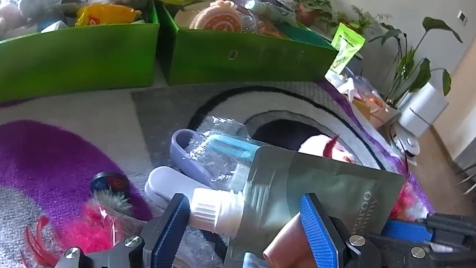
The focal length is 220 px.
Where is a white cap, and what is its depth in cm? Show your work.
Position in the image: (215, 211)
Opposite edges: (190, 204), (241, 216)
Span in the image = √((241 - 190)² + (216 - 204)²) = 52 px
Actual span ≈ 2.7 cm
Depth = focal length × actual span / span in the image = 220 × 2.7 / 52 = 11.4 cm
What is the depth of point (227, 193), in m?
0.12
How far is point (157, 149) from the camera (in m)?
0.17
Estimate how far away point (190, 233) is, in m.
0.13
